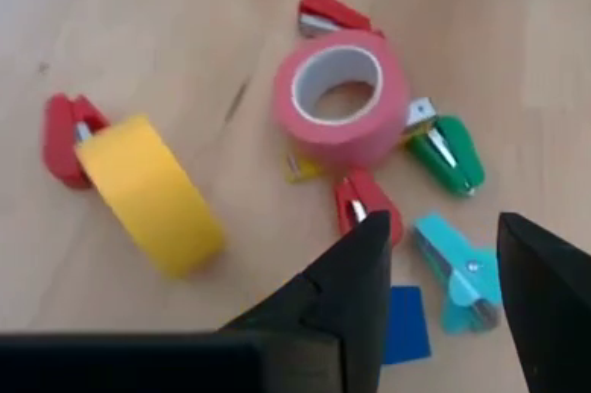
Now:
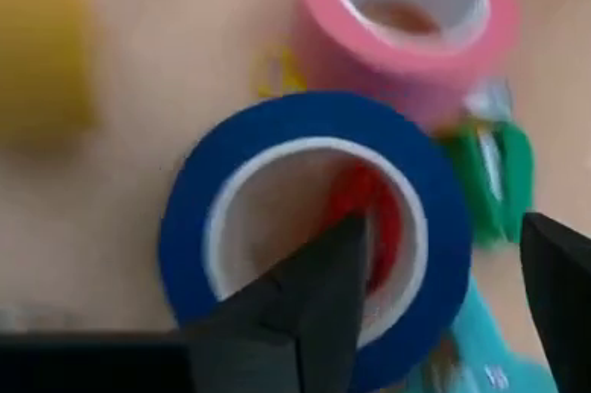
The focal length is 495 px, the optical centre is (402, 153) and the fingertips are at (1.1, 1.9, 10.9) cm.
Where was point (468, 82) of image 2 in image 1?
[401, 114]
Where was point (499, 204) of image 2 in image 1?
[455, 168]
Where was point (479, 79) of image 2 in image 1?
[406, 108]
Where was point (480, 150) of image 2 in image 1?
[430, 141]
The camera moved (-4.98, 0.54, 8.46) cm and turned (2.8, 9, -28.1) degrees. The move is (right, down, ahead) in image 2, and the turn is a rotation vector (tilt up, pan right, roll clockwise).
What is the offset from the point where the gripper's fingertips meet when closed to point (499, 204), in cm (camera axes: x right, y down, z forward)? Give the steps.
In image 1: (455, 168)
Lens distortion: small
Without the rotation = (455, 168) rotated by (-2.8, -9, 28.1) degrees = (361, 196)
Parallax in x = 361 − 499 = -138 px
Pixels from centre = 361 − 402 = -41 px
Depth = (focal length × move right − pixels from centre × move ahead) / parallax = (495 × (-4.98) − (-41) × 8.46) / (-138) = (-2465.1 − (-346.86)) / (-138) = -2118.24 / (-138) = 15.3 cm
Right of the camera = (x − centre x) × depth / focal length = (499 − 402) × 15.3 / 495 = 3.0 cm
Down from the camera = (y − centre y) × depth / focal length = (204 − 153) × 15.3 / 495 = 1.6 cm
From the fingertips = (right, down, depth) − fingertips = (3.0, 1.6, 15.3) − (1.1, 1.9, 10.9) = (1.9, -0.3, 4.4) cm
Between the fingers? no
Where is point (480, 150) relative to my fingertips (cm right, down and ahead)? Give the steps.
In image 1: (430, 141)
Lens distortion: small
Without the rotation = (430, 141) rotated by (-2.8, -9, 28.1) degrees = (352, 160)
Parallax in x = 352 − 480 = -128 px
Pixels from centre = 352 − 402 = -50 px
Depth = (focal length × move right − pixels from centre × move ahead) / parallax = (495 × (-4.98) − (-50) × 8.46) / (-128) = (-2465.1 − (-423)) / (-128) = -2042.1 / (-128) = 16.0 cm
Right of the camera = (x − centre x) × depth / focal length = (480 − 402) × 16.0 / 495 = 2.5 cm
Down from the camera = (y − centre y) × depth / focal length = (150 − 153) × 16.0 / 495 = -0.1 cm
From the fingertips = (right, down, depth) − fingertips = (2.5, -0.1, 16.0) − (1.1, 1.9, 10.9) = (1.4, -2.0, 5.1) cm
Between the fingers? no
